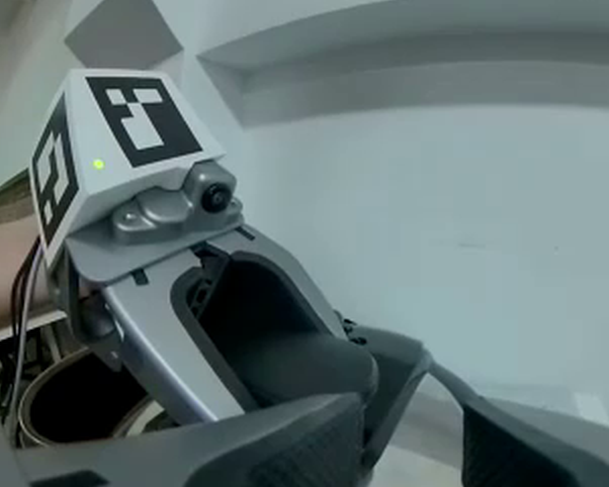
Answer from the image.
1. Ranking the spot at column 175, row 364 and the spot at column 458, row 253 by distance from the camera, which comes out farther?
the spot at column 458, row 253
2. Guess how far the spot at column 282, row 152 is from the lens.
75.7 centimetres
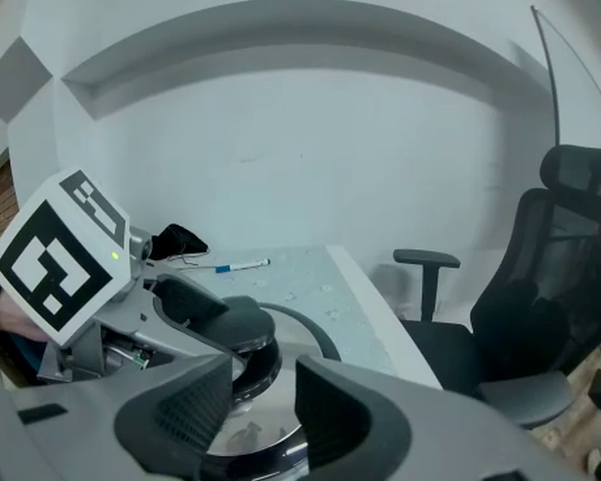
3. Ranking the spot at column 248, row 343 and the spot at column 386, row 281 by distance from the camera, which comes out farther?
the spot at column 386, row 281
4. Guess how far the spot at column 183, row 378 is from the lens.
6.1 centimetres
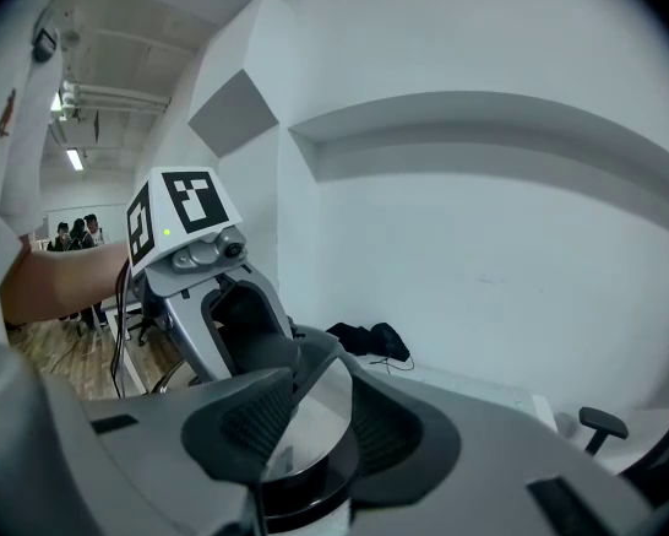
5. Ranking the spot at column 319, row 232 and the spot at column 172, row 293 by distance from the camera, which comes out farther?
the spot at column 319, row 232
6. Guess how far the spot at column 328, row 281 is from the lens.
69.2 centimetres
